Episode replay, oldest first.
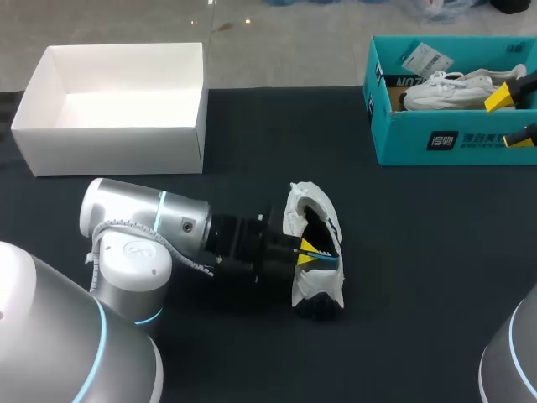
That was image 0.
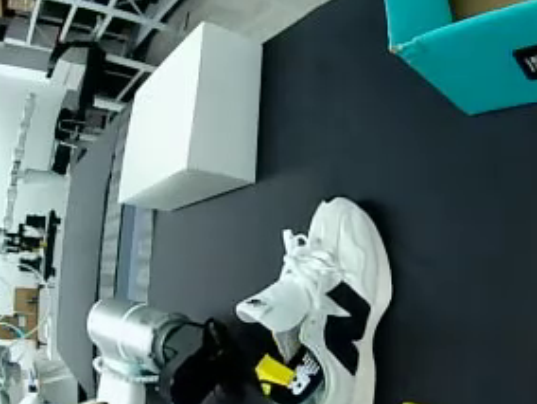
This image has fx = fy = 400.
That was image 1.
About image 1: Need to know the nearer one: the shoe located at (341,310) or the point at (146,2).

the shoe located at (341,310)

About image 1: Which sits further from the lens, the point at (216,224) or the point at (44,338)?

the point at (44,338)

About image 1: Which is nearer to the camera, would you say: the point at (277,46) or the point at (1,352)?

the point at (277,46)

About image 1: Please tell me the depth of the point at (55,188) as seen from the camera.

389.0 centimeters

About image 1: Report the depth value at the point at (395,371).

42.2 centimeters

